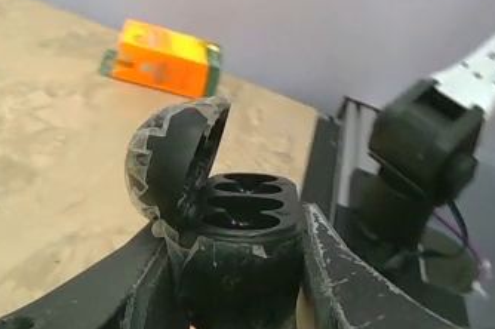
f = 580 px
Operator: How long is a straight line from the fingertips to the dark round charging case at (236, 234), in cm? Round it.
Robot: Something like 4 cm.
